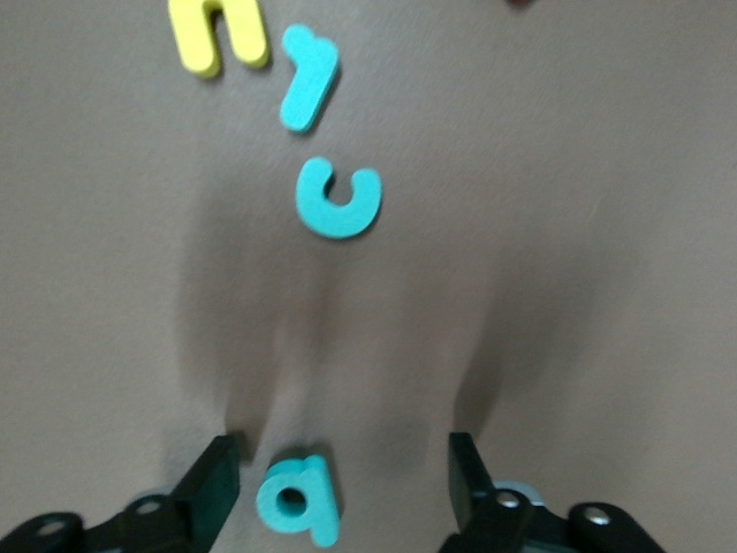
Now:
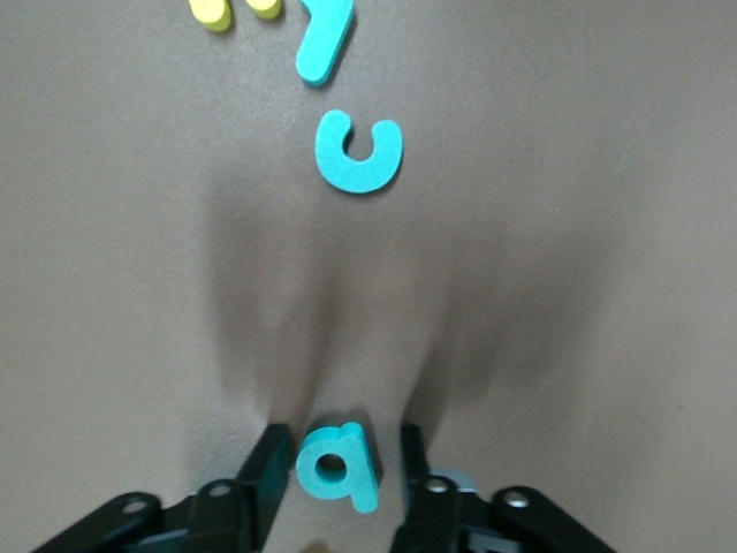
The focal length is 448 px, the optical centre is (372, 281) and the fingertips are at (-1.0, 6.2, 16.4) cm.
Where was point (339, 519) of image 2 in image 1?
[298, 550]
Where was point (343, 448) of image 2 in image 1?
[305, 482]
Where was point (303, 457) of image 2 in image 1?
[264, 490]
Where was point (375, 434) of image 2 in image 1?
[338, 468]
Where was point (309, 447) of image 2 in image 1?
[271, 480]
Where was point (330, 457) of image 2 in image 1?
[292, 490]
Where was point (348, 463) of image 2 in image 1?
[309, 497]
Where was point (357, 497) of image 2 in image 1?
[317, 531]
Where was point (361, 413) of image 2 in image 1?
[324, 446]
